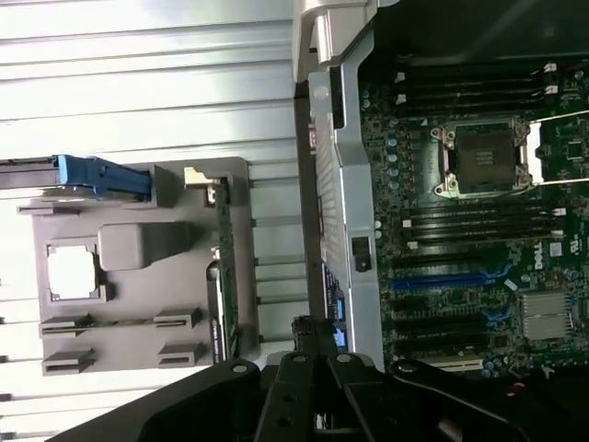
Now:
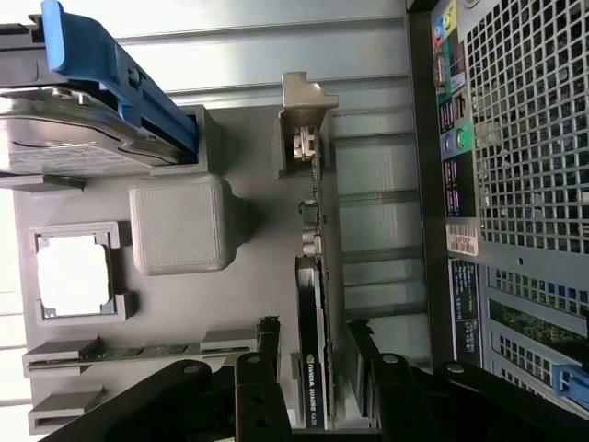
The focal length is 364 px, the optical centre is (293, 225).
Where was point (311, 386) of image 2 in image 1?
[215, 338]
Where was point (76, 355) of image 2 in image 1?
[73, 325]
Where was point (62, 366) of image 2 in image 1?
[63, 331]
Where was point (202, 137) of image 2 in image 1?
[153, 186]
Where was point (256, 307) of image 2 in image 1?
[194, 294]
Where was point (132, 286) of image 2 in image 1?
[111, 279]
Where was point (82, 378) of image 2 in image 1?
[77, 340]
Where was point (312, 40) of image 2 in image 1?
[234, 113]
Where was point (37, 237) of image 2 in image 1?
[48, 246]
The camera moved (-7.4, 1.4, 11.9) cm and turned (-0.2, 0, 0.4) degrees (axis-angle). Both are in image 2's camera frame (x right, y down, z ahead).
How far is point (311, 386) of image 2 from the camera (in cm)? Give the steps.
Same point in image 1: (215, 338)
Lens distortion: small
Without the rotation = (215, 338) rotated by (0.2, 0, -0.4) degrees = (216, 337)
Parallax in x = 216 − 311 = -95 px
Pixels from centre = 216 − 293 = -77 px
Depth = (focal length × move right − pixels from centre × move ahead) / parallax = (364 × (-7.4) − (-77) × 11.9) / (-95) = (-2693.6 − (-916.3)) / (-95) = -1777.3 / (-95) = 18.7 cm
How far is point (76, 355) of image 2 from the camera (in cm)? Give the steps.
Same point in image 1: (73, 325)
Lens distortion: small
Without the rotation = (73, 325) rotated by (0.2, 0, -0.4) degrees = (74, 325)
Parallax in y = 325 − 355 = -30 px
Pixels from centre = 325 − 225 = 100 px
Depth = (focal length × move down − pixels from centre × move ahead) / parallax = (364 × 1.4 − 100 × 11.9) / (-30) = (509.6 − 1190) / (-30) = -680.4 / (-30) = 22.7 cm
